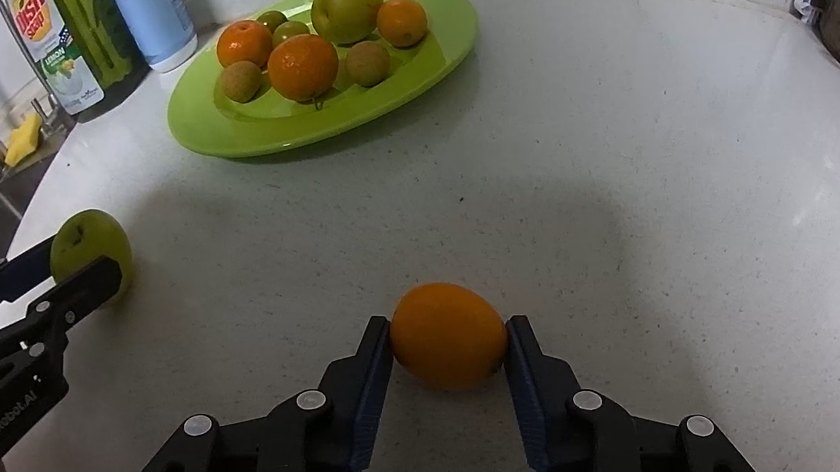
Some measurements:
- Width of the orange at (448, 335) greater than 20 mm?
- yes
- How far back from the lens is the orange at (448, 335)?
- approximately 10.4 cm
